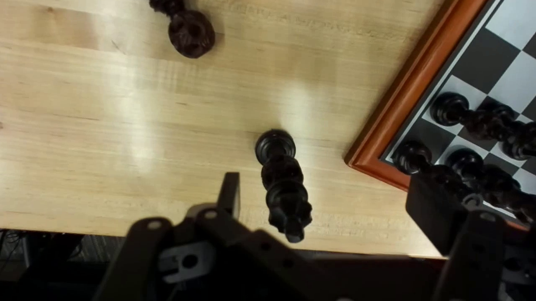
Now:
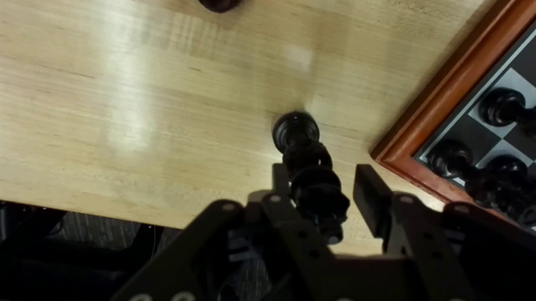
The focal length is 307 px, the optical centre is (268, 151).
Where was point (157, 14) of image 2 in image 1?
[145, 62]
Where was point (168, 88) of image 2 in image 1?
[160, 121]
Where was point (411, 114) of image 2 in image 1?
[373, 122]
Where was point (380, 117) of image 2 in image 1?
[348, 127]
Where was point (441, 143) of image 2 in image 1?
[402, 145]
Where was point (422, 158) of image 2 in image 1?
[388, 159]
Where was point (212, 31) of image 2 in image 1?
[192, 71]
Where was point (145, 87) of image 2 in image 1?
[141, 123]
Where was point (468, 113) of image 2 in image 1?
[421, 117]
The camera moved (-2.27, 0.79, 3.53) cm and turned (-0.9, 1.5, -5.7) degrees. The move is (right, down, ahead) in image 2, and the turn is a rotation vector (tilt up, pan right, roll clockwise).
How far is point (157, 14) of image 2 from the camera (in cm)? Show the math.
Same point in image 1: (145, 62)
Lens distortion: small
With the camera's turn undone = (145, 62) rotated by (0.9, -1.5, 5.7) degrees = (145, 43)
Shift in y = 43 - 14 = 29 px
Pixels from centre = 43 - 151 = -108 px
Depth = (focal length * move down - pixels from centre * move ahead) / shift = (307 * 0.79 - (-108) * 3.53) / 29 = (242.53 - (-381.24)) / 29 = 623.77 / 29 = 21.5 cm
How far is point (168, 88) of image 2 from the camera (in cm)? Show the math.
Same point in image 1: (160, 121)
Lens distortion: small
With the camera's turn undone = (160, 121) rotated by (0.9, -1.5, 5.7) degrees = (154, 105)
Shift in y = 105 - 88 = 17 px
Pixels from centre = 105 - 151 = -46 px
Depth = (focal length * move down - pixels from centre * move ahead) / shift = (307 * 0.79 - (-46) * 3.53) / 17 = (242.53 - (-162.38)) / 17 = 404.91 / 17 = 23.8 cm
